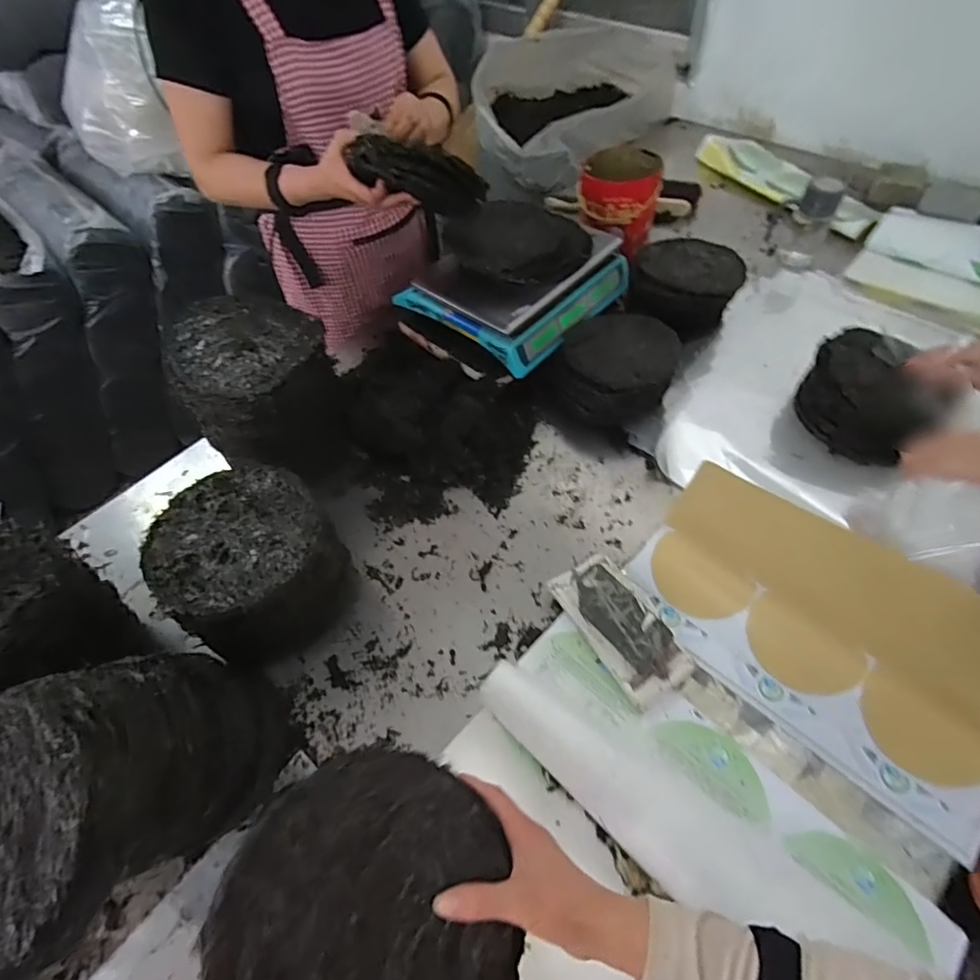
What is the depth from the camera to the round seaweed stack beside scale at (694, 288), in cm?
104.9
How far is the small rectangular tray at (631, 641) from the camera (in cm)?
67.0
